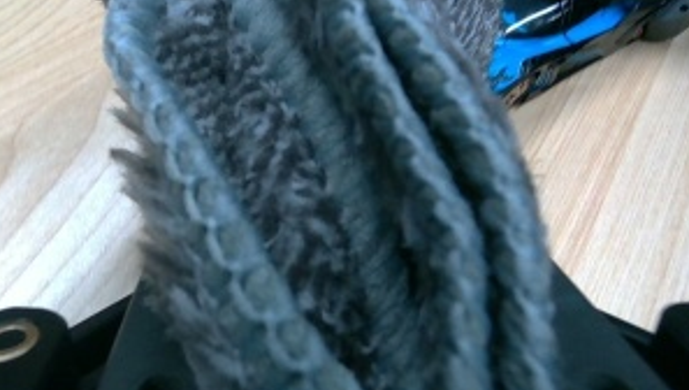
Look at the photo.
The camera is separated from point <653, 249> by 18.4 cm.
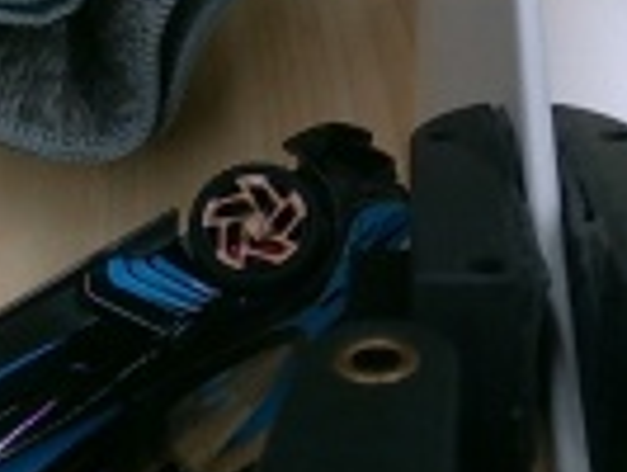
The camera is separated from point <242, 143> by 24.7 cm.
